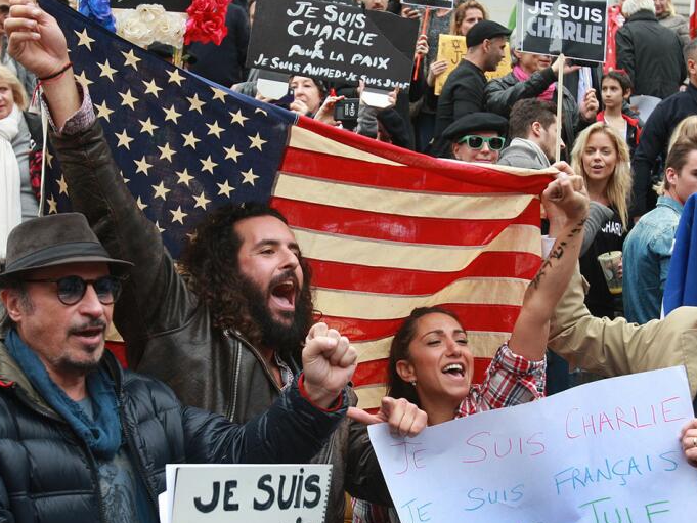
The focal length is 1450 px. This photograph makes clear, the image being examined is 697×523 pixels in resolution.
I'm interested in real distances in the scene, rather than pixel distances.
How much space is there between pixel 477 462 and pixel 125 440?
3.78 ft

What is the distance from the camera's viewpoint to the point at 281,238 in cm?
456

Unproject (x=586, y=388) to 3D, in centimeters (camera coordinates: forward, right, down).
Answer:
(431, 71, 38)

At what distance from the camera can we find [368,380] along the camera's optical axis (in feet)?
16.5

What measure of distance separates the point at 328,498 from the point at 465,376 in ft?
2.78

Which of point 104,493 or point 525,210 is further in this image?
point 525,210

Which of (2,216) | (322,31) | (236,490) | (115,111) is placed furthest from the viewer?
(2,216)

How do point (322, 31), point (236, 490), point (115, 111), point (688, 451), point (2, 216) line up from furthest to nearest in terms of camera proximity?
point (2, 216) → point (322, 31) → point (115, 111) → point (688, 451) → point (236, 490)

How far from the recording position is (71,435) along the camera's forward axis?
352 cm

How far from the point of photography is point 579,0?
24.6 ft

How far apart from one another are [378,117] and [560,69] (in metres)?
4.10

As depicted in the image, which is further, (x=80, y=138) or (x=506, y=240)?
(x=506, y=240)

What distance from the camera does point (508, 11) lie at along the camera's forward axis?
2445 cm

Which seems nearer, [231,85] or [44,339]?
[44,339]

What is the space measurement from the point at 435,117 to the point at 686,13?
16816 millimetres

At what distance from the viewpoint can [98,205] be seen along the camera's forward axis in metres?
4.29

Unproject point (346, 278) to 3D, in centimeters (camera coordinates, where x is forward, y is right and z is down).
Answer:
(522, -1, 6)

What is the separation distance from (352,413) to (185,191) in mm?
1285

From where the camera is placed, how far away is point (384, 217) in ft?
17.3

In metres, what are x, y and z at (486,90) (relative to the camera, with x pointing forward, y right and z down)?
(10.22, 0.97, -1.20)

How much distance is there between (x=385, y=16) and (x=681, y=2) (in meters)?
20.5

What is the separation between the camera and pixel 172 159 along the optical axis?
495 cm

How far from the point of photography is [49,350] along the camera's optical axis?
3637 millimetres
